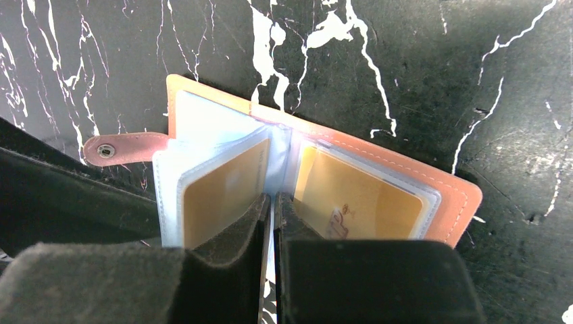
far object pixel (414,23) vs pixel (208,256) - Pixel (414,23).
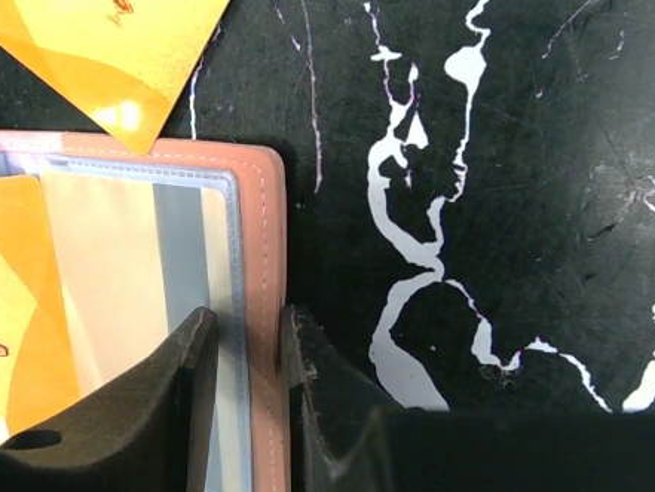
far object pixel (547,480) vs pixel (624,222) - Pixel (624,222).
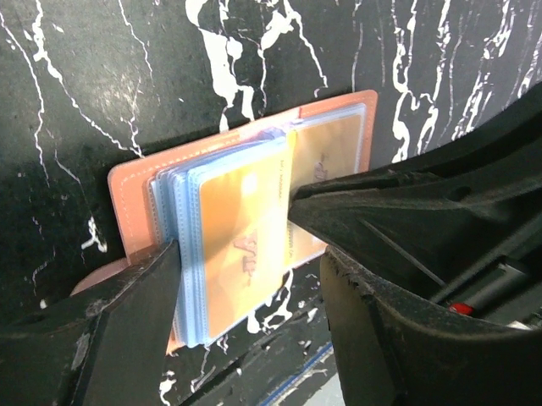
far object pixel (489,218) vs pixel (24,276) - Pixel (489,218).
